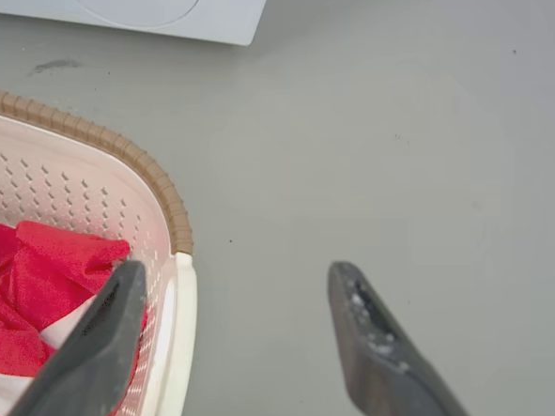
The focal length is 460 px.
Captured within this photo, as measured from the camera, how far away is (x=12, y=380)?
0.257 m

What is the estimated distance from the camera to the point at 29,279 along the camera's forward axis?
301 mm

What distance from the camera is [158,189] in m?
0.257

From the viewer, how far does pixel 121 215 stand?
290mm

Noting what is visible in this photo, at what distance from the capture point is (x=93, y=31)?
1.533 feet

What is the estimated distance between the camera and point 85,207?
0.299 metres
